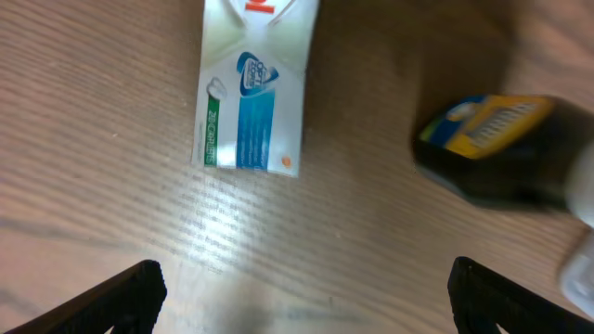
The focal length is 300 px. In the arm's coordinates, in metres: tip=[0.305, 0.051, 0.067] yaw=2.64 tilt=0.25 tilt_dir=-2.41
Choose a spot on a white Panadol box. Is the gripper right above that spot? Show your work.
White Panadol box: at (256, 32)
Where the gripper would land: (286, 195)
Error right in the image ≈ -0.013 m
Error up in the image ≈ 0.080 m
Image right, in the arm's axes = (cos(yaw), sin(yaw)) = (cos(2.64), sin(2.64)) = (-0.877, 0.481)
Image up, in the arm's axes = (-sin(yaw), cos(yaw)) = (-0.481, -0.877)
Move = error right · image right + error up · image up = -0.013 · (-0.877, 0.481) + 0.080 · (-0.481, -0.877) = (-0.027, -0.076) m
New position = tip + move = (0.305, 0.051) + (-0.027, -0.076) = (0.278, -0.025) m
Length of the move = √((-0.027)² + (-0.076)²) = 0.081 m
Lined up (within 0.02 m)? 0.081 ≥ 0.02, so no
